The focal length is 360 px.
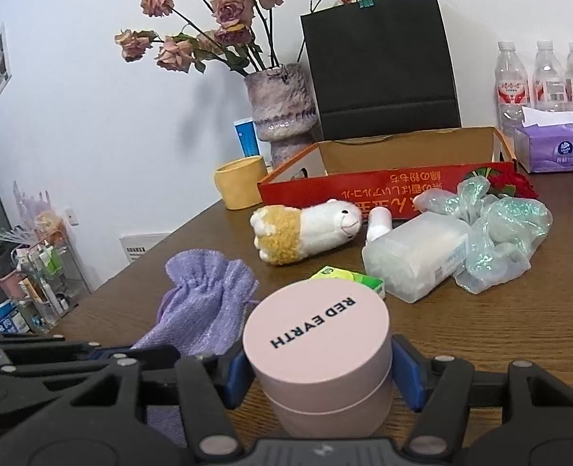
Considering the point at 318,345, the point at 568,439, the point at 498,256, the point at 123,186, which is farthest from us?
the point at 123,186

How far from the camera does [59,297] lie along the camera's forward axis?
5.299 feet

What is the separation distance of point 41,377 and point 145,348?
81mm

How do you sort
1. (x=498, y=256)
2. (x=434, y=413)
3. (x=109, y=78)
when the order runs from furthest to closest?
(x=109, y=78), (x=498, y=256), (x=434, y=413)

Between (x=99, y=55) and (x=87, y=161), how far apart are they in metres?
0.436

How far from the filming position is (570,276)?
0.236 meters

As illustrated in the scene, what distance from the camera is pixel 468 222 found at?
303 millimetres

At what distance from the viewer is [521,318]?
0.218 metres

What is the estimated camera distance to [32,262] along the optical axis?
1436mm

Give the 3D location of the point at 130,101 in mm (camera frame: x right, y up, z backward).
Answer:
(-511, 427, -1020)

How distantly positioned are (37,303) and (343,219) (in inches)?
77.55

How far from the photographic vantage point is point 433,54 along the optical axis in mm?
500

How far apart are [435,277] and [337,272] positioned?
0.288 feet

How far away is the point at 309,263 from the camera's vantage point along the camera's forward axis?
1.277ft

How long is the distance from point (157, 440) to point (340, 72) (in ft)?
2.106

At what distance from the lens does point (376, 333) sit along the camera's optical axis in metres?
0.107

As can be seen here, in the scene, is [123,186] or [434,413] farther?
[123,186]

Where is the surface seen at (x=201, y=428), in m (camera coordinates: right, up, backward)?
(-0.018, -0.038, -0.061)

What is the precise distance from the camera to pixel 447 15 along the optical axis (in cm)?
54.7

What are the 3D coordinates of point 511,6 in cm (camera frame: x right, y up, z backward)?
(40.9, 44.6, -47.5)

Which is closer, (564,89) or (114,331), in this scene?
(114,331)

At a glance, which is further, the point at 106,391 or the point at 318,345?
the point at 318,345

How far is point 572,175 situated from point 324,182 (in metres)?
0.403
